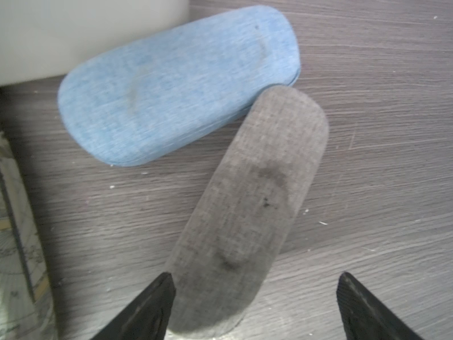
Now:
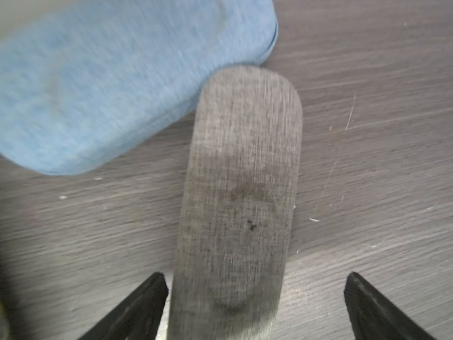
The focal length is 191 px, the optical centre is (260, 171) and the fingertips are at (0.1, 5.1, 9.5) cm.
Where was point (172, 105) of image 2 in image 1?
[218, 117]
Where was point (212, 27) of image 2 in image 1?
[255, 61]
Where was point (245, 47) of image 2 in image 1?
[277, 78]
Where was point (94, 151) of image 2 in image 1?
[152, 147]
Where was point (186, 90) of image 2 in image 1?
[230, 106]
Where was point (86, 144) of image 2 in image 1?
[148, 141]
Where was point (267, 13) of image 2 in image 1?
[294, 55]
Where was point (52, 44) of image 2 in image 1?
[137, 62]
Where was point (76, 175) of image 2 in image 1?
[127, 168]
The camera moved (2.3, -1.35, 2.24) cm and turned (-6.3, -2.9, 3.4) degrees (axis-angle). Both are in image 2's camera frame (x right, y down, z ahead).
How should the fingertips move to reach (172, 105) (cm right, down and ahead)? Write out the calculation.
In image 1: (218, 117)
Lens distortion: small
Corrected for the turn = (218, 117) rotated by (6.3, 2.9, -3.4) degrees = (223, 97)
Shift in x = 223 − 172 = 51 px
Pixels from centre = 223 − 260 = -37 px
Depth = (focal length × move right − pixels from centre × move ahead) ÷ shift = (191 × 2.3 − (-37) × 2.24) ÷ 51 = (439.3 − (-82.88)) ÷ 51 = 522.18 ÷ 51 = 10.2 cm
Right of the camera ≈ -4.7 cm
Down from the camera ≈ -3.3 cm
From the fingertips = (right, down, depth) − fingertips = (-4.7, -3.3, 10.2) − (0.1, 5.1, 9.5) = (-4.8, -8.4, 0.7) cm
Between the fingers? no
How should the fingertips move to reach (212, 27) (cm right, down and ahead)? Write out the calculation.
In image 1: (255, 61)
Lens distortion: small
Corrected for the turn = (255, 61) rotated by (6.3, 2.9, -3.4) degrees = (257, 31)
Shift in x = 257 − 212 = 45 px
Pixels from centre = 257 − 260 = -3 px
Depth = (focal length × move right − pixels from centre × move ahead) ÷ shift = (191 × 2.3 − (-3) × 2.24) ÷ 45 = (439.3 − (-6.72)) ÷ 45 = 446.02 ÷ 45 = 9.9 cm
Right of the camera ≈ -2.5 cm
Down from the camera ≈ -7.0 cm
From the fingertips = (right, down, depth) − fingertips = (-2.5, -7.0, 9.9) − (0.1, 5.1, 9.5) = (-2.6, -12.1, 0.4) cm
Between the fingers? no
